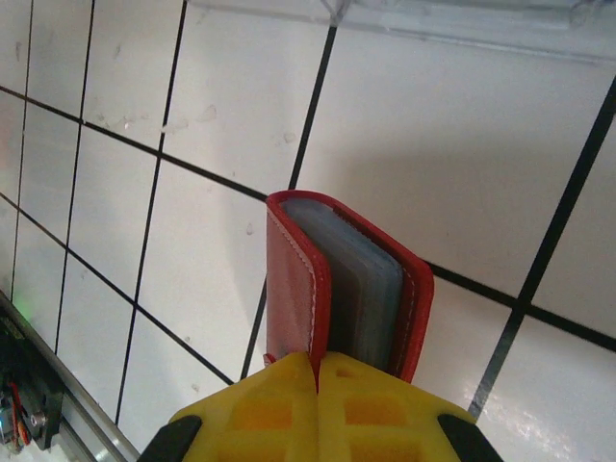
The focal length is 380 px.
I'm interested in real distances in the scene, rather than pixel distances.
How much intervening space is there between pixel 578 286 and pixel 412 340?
0.201 ft

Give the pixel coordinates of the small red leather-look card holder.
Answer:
(294, 279)

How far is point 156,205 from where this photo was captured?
0.747ft

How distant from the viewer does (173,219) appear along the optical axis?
0.22m

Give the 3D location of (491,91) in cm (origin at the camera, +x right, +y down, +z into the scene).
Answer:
(5.9, -4.6, 12.2)

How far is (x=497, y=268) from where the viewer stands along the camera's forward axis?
124mm

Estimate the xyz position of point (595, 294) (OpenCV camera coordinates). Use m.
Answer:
(0.084, 0.017, 0.110)

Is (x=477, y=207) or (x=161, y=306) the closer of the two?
(x=477, y=207)

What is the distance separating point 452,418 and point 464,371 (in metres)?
0.08

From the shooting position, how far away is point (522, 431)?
0.12 metres

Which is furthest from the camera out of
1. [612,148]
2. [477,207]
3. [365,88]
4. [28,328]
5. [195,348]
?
[28,328]

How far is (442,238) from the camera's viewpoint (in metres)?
0.13

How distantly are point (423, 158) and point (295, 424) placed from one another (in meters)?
0.10

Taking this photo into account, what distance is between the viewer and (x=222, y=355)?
0.20m

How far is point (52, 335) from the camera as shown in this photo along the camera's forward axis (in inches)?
12.78

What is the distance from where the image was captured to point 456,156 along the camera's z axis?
0.13 m

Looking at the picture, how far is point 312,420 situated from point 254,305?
0.13 meters
